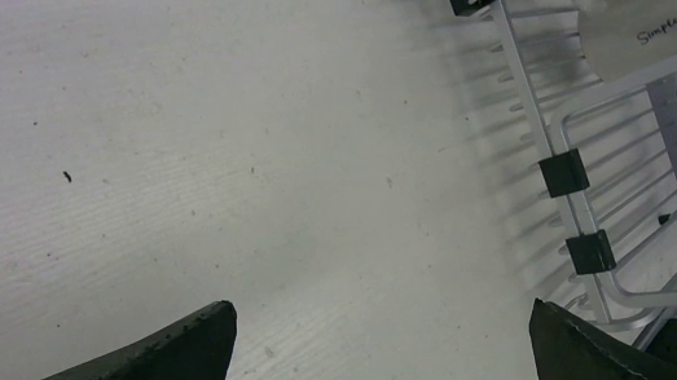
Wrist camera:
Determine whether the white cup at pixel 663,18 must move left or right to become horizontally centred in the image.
Left
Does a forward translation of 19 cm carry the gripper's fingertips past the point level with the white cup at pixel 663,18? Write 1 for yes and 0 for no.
0
